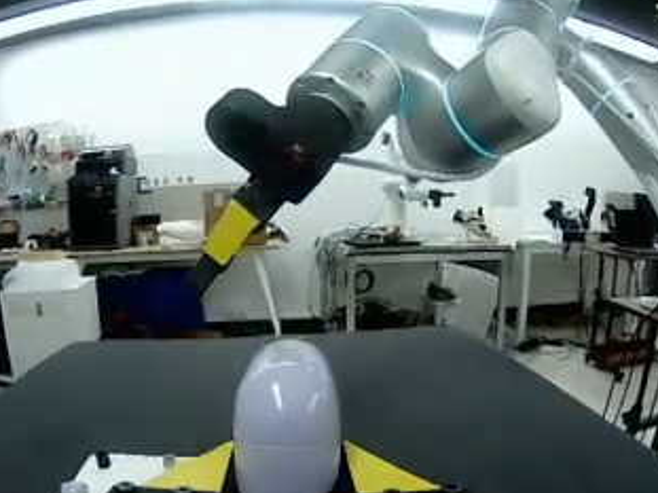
- In this picture, how far from the camera is the case at pixel (x=286, y=432)? A rough figure will do. Write numbers in words.
- nine centimetres
- Which is the more faraway one, point (x=15, y=191) or point (x=64, y=356)?
- point (x=15, y=191)
- Am I right that point (x=96, y=60) is closer to the camera than point (x=250, y=94), or not? Write 1 for yes and 0 for no.
- 0
- Which is farther away in this picture, point (x=576, y=322) or point (x=508, y=229)?
- point (x=576, y=322)
- Tell me how far into the scene point (x=481, y=299) sits, measured from the camera. A rough figure will do. Write numbers in words.
- two hundred eighty centimetres
- what's the real distance point (x=96, y=60) to the case at pixel (x=286, y=432)
A rough figure will do. Write numbers in words.
- three hundred sixty-five centimetres
